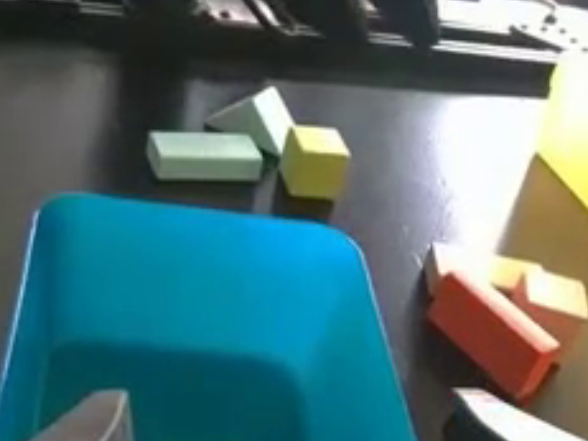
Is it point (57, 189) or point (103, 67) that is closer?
point (57, 189)

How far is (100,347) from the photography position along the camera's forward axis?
33.9 cm

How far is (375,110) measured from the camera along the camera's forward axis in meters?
0.606

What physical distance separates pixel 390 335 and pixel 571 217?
7.83 inches

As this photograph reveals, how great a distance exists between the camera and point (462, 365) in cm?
39.4

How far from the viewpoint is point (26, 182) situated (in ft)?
1.415

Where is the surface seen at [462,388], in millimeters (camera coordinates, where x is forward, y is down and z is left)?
(382, 77, -76)

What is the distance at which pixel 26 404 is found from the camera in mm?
282

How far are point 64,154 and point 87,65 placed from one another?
12.3 centimetres

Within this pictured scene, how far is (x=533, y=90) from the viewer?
2.320 feet

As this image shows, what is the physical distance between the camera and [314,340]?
352 mm

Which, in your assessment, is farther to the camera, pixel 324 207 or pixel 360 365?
pixel 324 207

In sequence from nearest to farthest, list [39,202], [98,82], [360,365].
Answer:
[360,365], [39,202], [98,82]

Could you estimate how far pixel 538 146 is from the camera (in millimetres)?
609

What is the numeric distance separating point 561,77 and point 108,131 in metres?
0.304

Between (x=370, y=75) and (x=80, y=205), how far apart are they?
1.279ft

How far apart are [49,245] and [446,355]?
196mm

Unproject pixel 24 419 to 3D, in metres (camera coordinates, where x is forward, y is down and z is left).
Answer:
(0.275, 0.069, 0.094)

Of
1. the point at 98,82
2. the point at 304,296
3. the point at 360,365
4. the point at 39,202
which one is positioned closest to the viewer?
the point at 360,365

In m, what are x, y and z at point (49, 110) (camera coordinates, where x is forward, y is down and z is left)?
(0.498, -0.067, 0.150)

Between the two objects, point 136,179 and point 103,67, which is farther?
point 103,67

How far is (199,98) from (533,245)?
0.233 meters

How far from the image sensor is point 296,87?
1.996 ft
